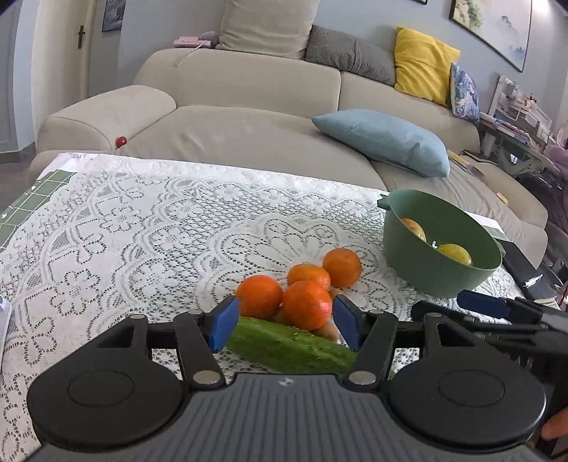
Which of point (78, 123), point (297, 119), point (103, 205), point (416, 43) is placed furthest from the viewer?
point (416, 43)

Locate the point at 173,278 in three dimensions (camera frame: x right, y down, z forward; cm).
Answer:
(-12.3, 4.5, 27.1)

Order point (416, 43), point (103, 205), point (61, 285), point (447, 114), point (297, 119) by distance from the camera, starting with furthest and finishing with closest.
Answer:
point (447, 114), point (416, 43), point (297, 119), point (103, 205), point (61, 285)

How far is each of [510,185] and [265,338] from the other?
1408 millimetres

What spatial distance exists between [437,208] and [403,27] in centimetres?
138.4

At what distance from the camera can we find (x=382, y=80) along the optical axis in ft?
3.73

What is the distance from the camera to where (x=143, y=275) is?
262 millimetres

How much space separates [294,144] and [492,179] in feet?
3.47

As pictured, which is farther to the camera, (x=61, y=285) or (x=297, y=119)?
(x=297, y=119)

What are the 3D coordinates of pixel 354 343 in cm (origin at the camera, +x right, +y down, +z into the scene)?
(2.9, 4.5, 10.5)

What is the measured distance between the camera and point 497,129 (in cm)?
113.9

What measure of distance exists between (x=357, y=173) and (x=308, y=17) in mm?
997

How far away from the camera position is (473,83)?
111.4 cm

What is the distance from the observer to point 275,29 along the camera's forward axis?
0.99 meters

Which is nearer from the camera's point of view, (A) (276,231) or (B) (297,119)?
(A) (276,231)

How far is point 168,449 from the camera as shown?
1.39 inches

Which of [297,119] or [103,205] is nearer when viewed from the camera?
[103,205]

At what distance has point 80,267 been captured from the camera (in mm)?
246

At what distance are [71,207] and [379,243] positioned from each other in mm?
502

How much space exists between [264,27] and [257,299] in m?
1.30

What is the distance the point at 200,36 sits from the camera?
101.0 centimetres

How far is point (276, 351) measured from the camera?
19.4cm

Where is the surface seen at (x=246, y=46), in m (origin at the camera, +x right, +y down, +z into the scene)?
(-0.183, -0.914, 1.021)
